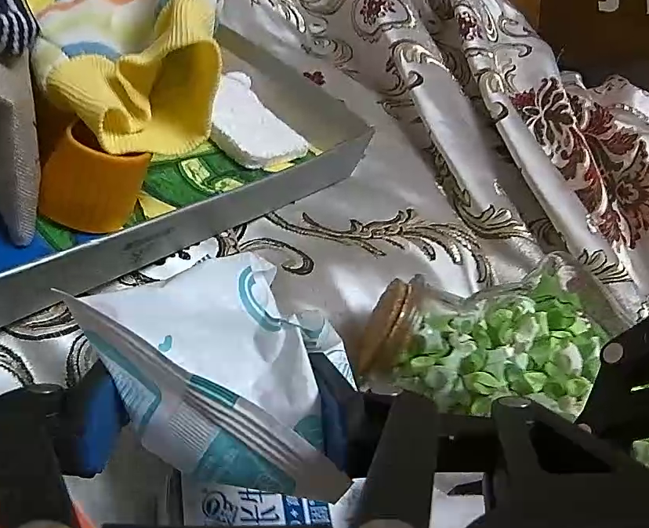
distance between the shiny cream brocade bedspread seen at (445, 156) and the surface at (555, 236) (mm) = 93
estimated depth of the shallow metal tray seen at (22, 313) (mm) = 183
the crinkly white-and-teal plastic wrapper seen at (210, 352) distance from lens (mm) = 126
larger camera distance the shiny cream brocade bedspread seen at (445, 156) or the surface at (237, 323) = shiny cream brocade bedspread seen at (445, 156)
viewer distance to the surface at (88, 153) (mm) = 208
